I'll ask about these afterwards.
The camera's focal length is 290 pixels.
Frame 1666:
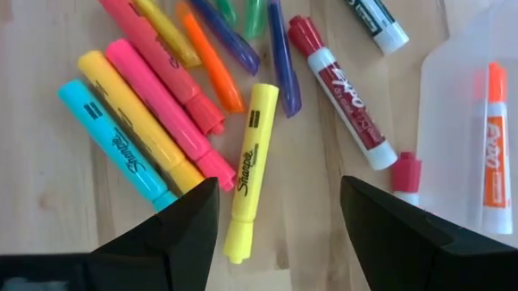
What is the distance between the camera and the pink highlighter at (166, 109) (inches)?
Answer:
Looks like 7.4in.
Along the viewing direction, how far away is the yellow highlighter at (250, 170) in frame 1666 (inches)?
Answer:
Looks like 7.5in.
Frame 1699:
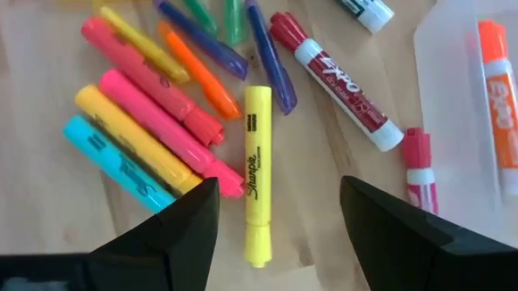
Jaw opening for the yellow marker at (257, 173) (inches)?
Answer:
0.7in or so.
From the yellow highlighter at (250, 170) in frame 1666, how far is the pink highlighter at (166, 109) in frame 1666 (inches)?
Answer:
approx 2.7in
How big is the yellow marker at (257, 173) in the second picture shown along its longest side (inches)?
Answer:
4.7in.
